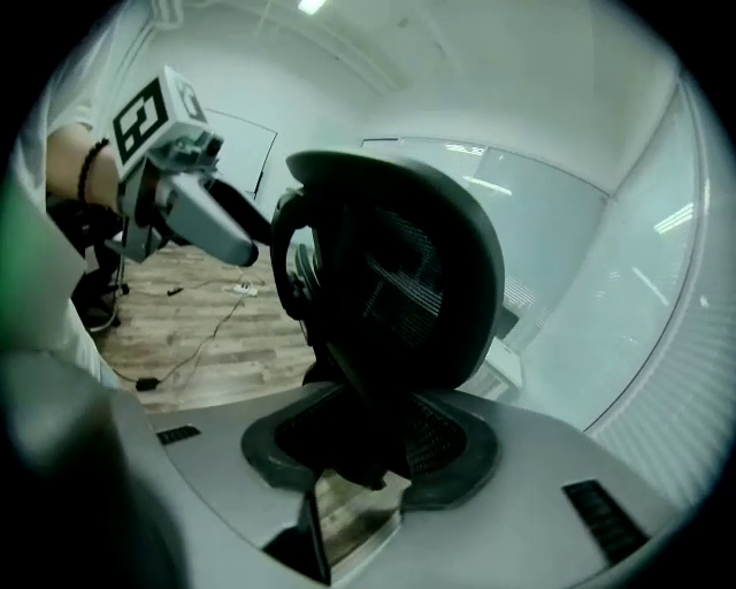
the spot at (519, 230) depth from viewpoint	1165 millimetres.
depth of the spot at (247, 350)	1065 millimetres.
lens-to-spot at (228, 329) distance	1108 millimetres.
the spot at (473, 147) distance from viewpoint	1358 millimetres.
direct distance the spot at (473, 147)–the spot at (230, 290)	2916 millimetres.
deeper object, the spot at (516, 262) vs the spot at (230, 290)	The spot at (230, 290).
